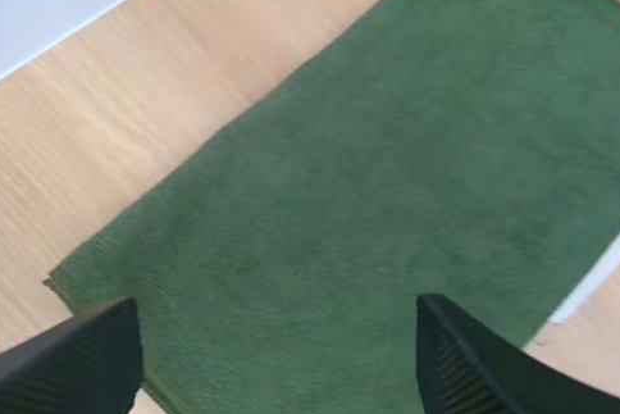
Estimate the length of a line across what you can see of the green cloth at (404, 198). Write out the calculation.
Physical span ≈ 18.8 cm
Opposite edges: (287, 81), (536, 330)
Span in the image = √((536 − 287)² + (330 − 81)²) = 352 px
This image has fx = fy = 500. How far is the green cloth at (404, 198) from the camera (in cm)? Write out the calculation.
Depth = focal length × physical span ÷ span in the image = 500 × 18.8 ÷ 352 = 26.7 cm
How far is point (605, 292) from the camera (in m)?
0.259
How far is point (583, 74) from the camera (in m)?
0.288
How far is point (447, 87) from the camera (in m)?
0.282
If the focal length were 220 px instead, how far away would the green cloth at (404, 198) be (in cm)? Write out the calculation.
Depth = focal length × physical span ÷ span in the image = 220 × 18.8 ÷ 352 = 11.8 cm
